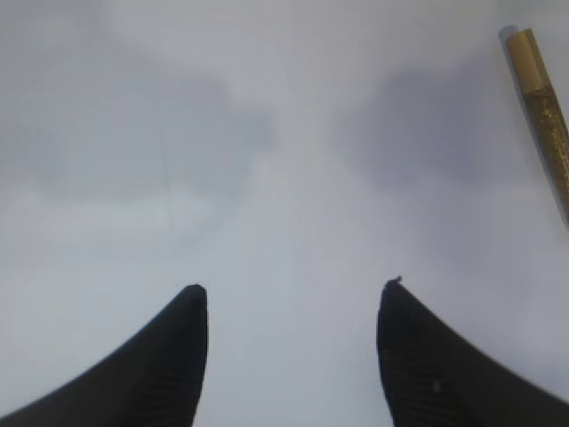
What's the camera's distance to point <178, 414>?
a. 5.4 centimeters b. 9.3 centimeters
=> b. 9.3 centimeters
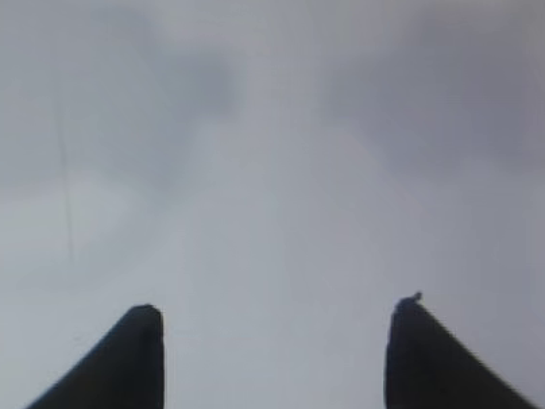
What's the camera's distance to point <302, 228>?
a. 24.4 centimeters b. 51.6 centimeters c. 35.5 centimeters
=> a. 24.4 centimeters
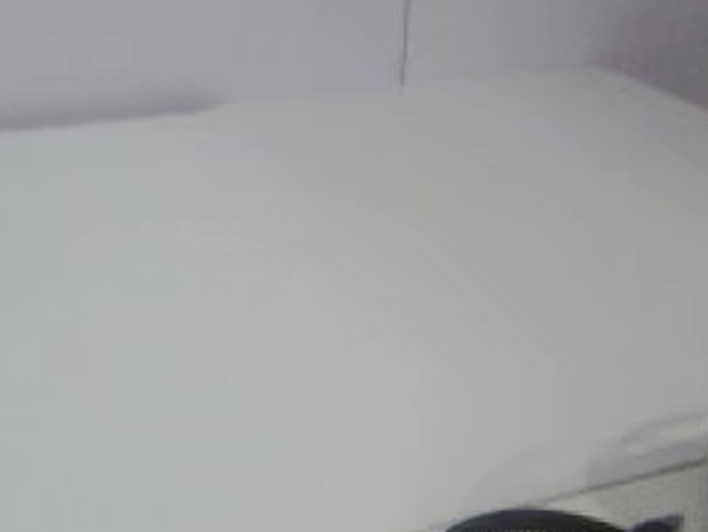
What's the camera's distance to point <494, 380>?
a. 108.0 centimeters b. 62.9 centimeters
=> b. 62.9 centimeters
